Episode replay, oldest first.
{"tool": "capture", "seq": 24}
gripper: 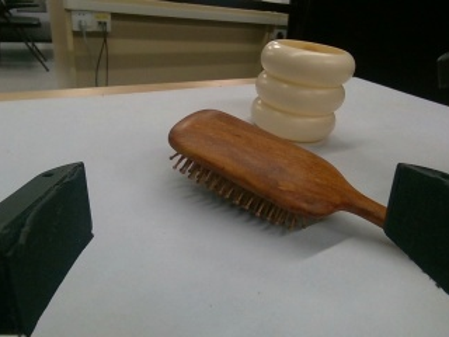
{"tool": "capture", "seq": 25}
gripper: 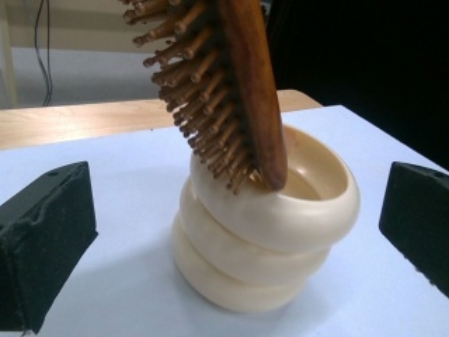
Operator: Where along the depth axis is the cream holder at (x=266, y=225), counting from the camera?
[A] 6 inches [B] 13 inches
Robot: A
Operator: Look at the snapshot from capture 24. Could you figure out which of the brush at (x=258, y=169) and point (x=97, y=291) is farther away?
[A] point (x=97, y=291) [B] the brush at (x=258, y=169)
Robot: B
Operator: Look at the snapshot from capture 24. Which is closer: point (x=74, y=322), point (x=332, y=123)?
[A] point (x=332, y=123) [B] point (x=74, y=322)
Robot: B
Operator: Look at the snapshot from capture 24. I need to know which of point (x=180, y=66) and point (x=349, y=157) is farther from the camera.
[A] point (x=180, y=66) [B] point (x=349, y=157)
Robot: A
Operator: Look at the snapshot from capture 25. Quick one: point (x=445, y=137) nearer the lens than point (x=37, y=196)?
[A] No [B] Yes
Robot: A
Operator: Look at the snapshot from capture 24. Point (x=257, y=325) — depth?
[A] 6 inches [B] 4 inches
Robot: A
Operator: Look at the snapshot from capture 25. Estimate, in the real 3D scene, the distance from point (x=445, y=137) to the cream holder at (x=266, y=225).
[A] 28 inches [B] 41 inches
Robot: B
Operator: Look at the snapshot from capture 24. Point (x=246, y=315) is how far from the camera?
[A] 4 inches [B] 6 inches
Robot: B
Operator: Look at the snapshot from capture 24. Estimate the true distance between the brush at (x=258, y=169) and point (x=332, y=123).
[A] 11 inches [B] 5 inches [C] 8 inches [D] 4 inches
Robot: C
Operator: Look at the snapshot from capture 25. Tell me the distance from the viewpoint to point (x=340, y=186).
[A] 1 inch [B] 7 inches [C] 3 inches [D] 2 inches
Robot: B
